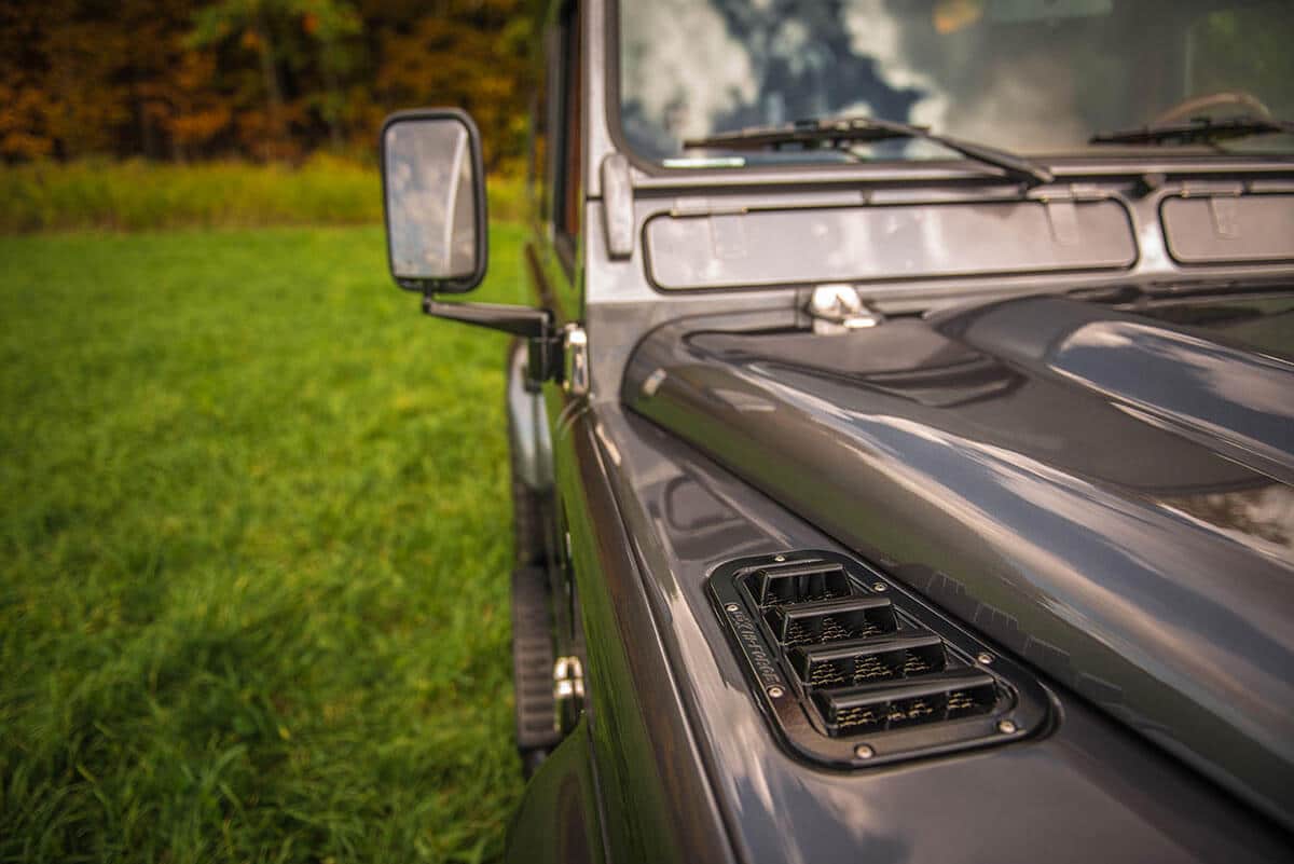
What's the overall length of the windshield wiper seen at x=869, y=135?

378 mm

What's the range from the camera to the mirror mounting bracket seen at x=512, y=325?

1106 mm

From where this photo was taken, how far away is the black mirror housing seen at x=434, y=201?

1015 mm

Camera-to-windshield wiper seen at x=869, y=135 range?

1076 mm

